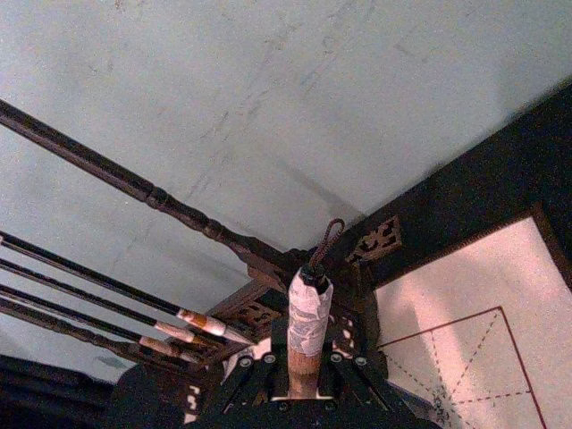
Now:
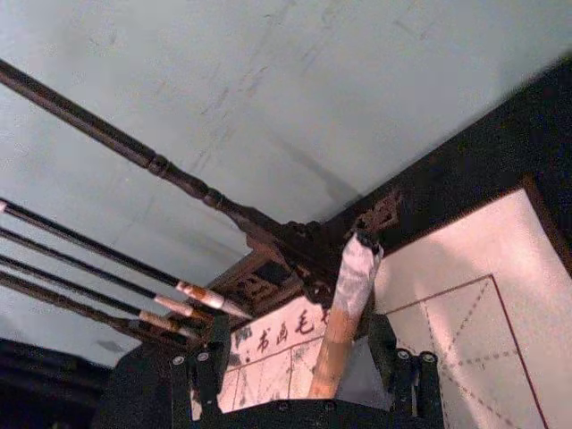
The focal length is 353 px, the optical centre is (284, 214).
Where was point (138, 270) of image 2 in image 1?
[138, 299]
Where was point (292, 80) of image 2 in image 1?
[293, 104]
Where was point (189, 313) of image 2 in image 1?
[190, 339]
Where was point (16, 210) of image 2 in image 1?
[13, 243]
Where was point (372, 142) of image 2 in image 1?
[374, 163]
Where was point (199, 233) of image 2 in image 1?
[201, 253]
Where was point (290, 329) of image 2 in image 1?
hidden
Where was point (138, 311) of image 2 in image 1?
[139, 337]
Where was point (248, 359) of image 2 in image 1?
hidden
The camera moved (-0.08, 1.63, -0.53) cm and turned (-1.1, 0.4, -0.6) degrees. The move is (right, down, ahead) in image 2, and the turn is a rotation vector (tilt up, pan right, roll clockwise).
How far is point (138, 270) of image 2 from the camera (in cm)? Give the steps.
Match in image 1: (138, 299)
Lens distortion: small
Without the rotation = (138, 299) rotated by (1.1, -0.4, 0.6) degrees = (135, 291)
Parallax in y = 291 - 270 = 21 px
Pixels from centre = 291 - 214 = 77 px
Depth = (focal length · move down - pixels from centre · move ahead) / parallax = (353 · 1.63 - 77 · (-0.53)) / 21 = (575.39 - (-40.81)) / 21 = 616.2 / 21 = 29.3 cm
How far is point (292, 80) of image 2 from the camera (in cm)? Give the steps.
Match in image 1: (293, 104)
Lens distortion: small
Without the rotation = (293, 104) rotated by (1.1, -0.4, 0.6) degrees = (292, 97)
Parallax in y = 97 - 80 = 17 px
Pixels from centre = 97 - 214 = -117 px
Depth = (focal length · move down - pixels from centre · move ahead) / parallax = (353 · 1.63 - (-117) · (-0.53)) / 17 = (575.39 - 62.01) / 17 = 513.38 / 17 = 30.2 cm
